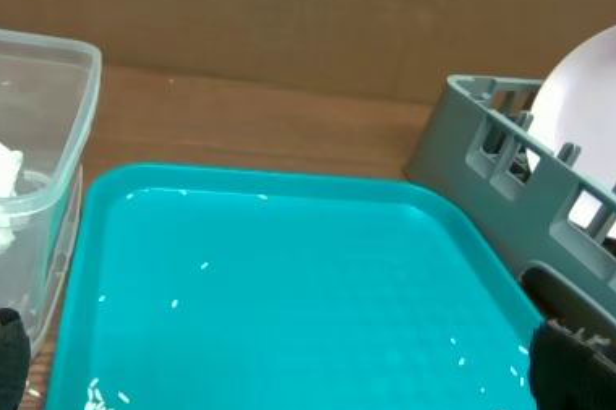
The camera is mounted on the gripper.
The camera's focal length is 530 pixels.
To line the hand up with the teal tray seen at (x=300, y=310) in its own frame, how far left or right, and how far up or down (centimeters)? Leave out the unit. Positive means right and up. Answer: (1.2, -16.1)
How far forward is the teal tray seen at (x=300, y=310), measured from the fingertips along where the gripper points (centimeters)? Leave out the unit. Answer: 18.1
